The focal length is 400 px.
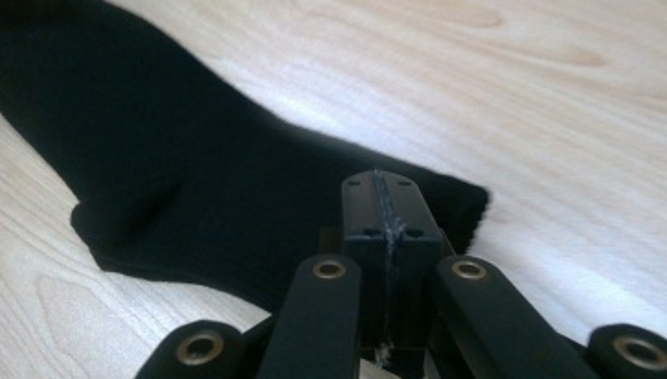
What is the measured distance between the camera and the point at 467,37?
0.197m

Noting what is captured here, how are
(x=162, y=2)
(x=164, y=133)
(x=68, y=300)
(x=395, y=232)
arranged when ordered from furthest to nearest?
(x=162, y=2)
(x=164, y=133)
(x=68, y=300)
(x=395, y=232)

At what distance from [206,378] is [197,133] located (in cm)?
14.8

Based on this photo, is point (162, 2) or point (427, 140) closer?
point (427, 140)

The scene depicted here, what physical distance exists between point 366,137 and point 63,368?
0.504 feet

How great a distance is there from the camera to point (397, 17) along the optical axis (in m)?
0.205

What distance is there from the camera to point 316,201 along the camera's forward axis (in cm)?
16.6

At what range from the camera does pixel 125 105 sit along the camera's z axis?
0.632 feet

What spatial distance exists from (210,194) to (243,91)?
57mm

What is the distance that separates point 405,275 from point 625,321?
11.4cm

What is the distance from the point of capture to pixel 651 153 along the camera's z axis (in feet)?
0.543

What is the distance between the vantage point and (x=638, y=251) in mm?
151

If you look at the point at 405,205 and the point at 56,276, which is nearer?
the point at 405,205

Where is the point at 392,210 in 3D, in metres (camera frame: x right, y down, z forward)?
(0.013, 0.005, 0.091)

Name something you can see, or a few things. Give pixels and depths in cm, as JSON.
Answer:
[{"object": "sock", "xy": [133, 144], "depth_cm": 18.4}]

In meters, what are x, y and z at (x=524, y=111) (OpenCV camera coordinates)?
(0.086, -0.035, 0.178)

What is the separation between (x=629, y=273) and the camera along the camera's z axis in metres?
0.148

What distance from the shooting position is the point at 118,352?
0.154 m
